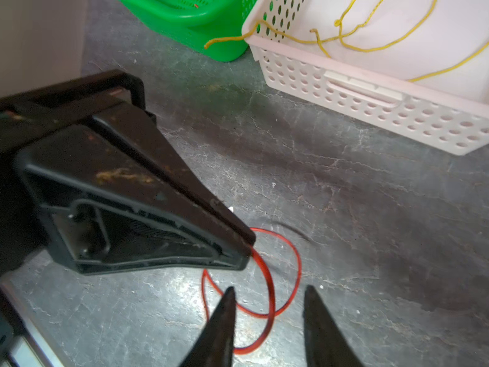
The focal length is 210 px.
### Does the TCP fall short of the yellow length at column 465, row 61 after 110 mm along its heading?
yes

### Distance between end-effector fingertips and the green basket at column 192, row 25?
Around 243 mm to the green basket at column 192, row 25.

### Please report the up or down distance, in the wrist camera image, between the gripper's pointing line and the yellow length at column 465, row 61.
Go 97 mm up.

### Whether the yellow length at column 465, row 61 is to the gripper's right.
yes

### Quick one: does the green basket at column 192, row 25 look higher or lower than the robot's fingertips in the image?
In the image, the green basket at column 192, row 25 appears higher than the robot's fingertips.

